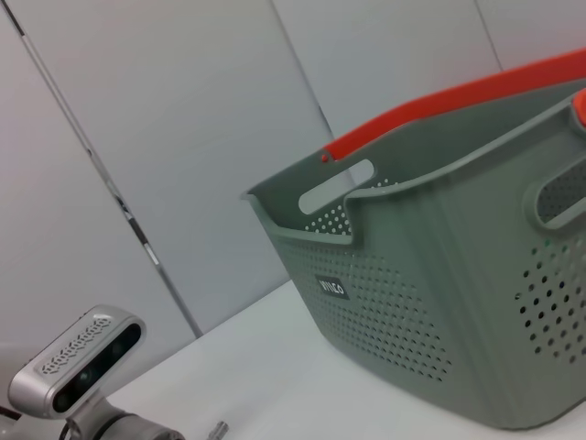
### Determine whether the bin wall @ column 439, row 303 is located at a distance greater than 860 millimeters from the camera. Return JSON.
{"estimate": false}

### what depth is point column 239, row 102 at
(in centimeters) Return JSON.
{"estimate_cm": 87.9}

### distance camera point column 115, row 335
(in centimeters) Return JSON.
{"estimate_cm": 38.5}

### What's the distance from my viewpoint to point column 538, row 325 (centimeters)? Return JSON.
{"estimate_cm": 35.3}

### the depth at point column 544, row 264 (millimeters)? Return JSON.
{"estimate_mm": 344}

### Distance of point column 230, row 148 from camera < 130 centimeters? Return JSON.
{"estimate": true}

